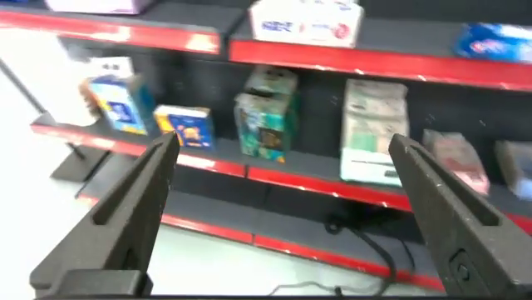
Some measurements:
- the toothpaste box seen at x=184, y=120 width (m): 0.163
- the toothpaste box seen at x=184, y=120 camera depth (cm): 79.1
